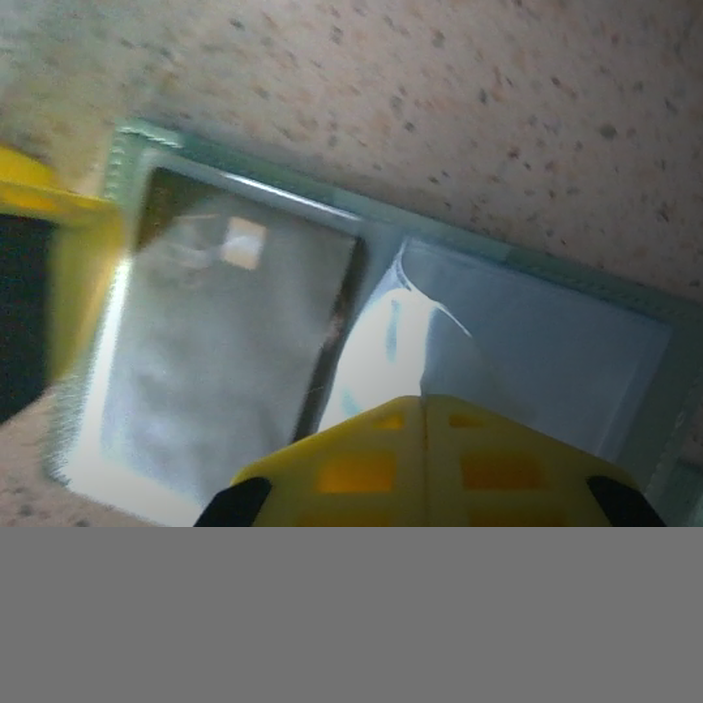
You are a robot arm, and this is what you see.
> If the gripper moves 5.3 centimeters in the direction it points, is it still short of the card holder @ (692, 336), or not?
No.
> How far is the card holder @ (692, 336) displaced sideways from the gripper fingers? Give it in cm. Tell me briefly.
6.7 centimeters to the right or so.
